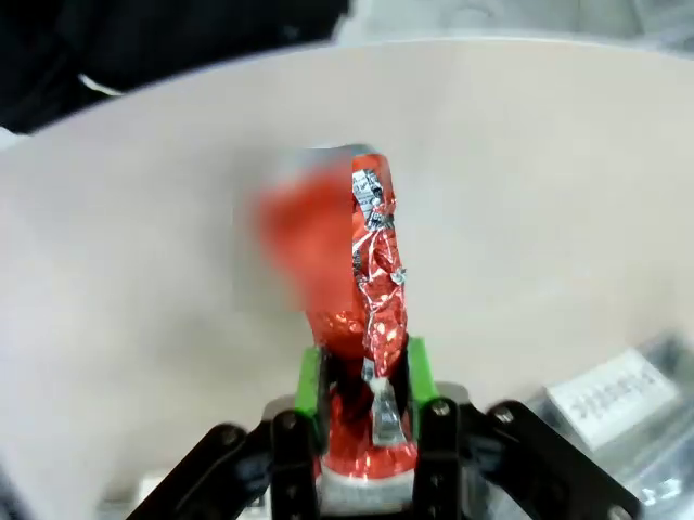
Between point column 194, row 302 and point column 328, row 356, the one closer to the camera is point column 328, row 356.
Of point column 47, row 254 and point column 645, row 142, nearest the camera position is point column 47, row 254.
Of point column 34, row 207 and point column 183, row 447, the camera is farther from point column 183, row 447.
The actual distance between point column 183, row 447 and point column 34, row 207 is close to 20.6cm.
